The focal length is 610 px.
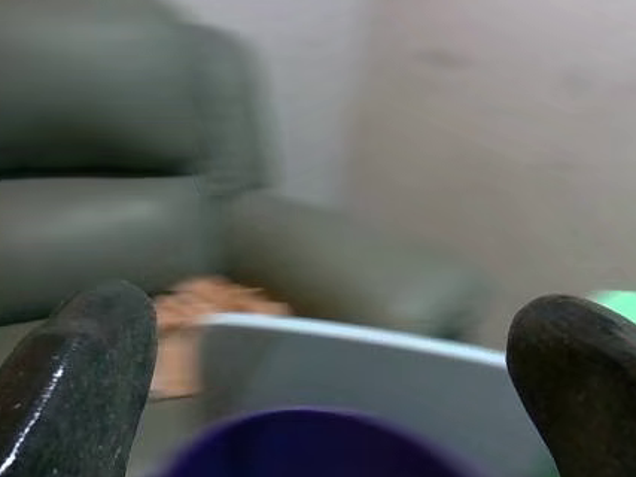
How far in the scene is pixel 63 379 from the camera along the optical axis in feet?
0.21

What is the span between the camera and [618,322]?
83 millimetres

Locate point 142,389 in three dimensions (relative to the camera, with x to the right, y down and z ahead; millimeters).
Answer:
(-28, 24, 93)

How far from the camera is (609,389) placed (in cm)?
7.5

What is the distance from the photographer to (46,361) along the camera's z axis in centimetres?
6.7

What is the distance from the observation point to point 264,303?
0.97m

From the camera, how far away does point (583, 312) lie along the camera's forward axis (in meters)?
0.09

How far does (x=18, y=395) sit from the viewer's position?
0.204 ft

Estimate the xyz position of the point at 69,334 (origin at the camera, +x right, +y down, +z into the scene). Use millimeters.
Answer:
(-31, 12, 73)

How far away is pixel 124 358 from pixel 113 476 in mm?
16

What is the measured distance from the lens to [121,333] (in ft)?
0.27

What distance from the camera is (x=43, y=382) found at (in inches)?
2.52

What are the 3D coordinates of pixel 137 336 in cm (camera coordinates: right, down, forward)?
(-2.7, 1.5, 9.0)

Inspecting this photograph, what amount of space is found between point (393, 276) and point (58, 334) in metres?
0.87
